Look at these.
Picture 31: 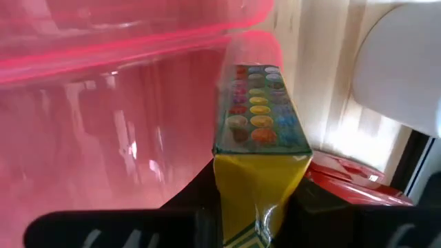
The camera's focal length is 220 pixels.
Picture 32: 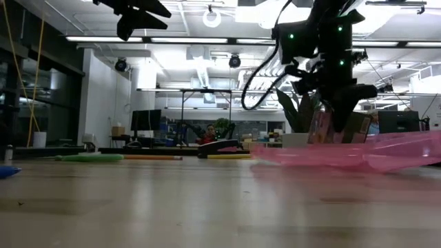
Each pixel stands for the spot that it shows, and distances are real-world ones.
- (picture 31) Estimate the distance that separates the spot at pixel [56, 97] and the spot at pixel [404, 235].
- about 15.9 cm
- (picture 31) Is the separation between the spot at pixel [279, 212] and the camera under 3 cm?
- no
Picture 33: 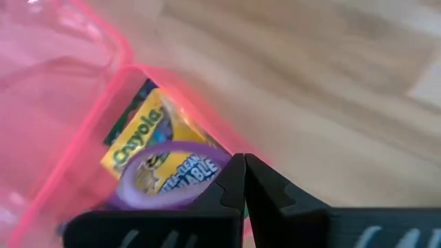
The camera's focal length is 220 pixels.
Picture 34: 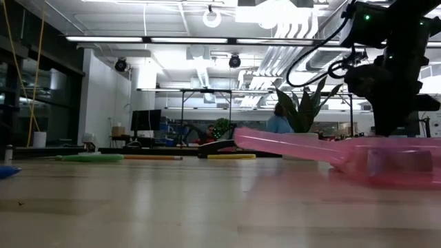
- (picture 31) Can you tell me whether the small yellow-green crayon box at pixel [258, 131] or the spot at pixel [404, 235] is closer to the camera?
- the spot at pixel [404, 235]
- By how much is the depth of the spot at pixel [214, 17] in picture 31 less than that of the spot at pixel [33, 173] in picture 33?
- 8.7 cm
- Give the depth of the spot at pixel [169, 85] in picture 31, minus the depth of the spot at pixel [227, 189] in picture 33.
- 7.9 cm
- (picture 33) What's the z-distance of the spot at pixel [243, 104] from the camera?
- about 15.8 cm
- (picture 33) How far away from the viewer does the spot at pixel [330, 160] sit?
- about 15.0 cm
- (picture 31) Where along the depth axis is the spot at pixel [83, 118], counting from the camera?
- about 13.7 cm
